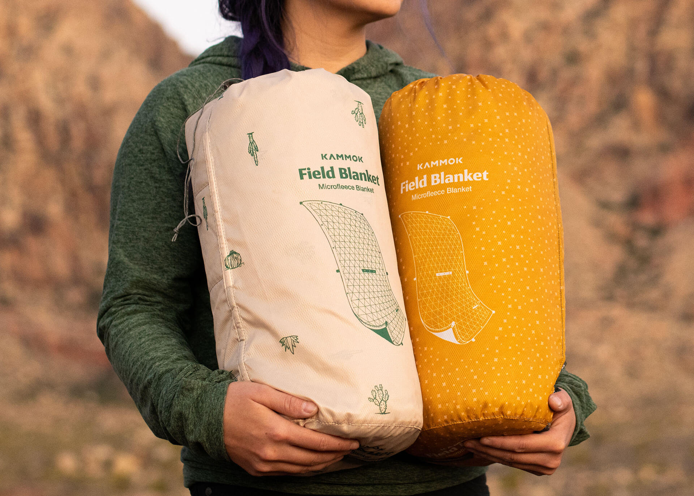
the hoodie sleeve at (158, 283) distance to camera (mm): 1141
viewer distance to pixel (455, 192) (mm): 1101
the cream stuff sack at (304, 255) distance from viewpoint (mm): 1025
pixel (362, 73) or the yellow stuff sack at (476, 255) in front: yellow stuff sack at (476, 255)
pixel (192, 84) depth from viewpoint (mm): 1211
measured depth of pixel (458, 232) (mm): 1094
